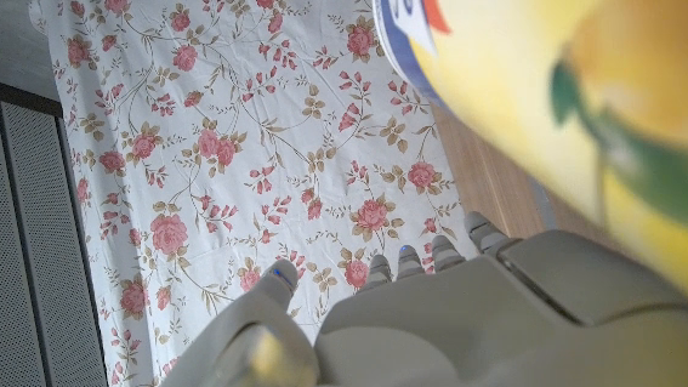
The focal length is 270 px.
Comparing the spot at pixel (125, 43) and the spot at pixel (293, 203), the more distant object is the spot at pixel (125, 43).
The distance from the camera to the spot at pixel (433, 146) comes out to 52 cm.
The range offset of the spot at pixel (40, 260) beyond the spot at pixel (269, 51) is 47 cm.
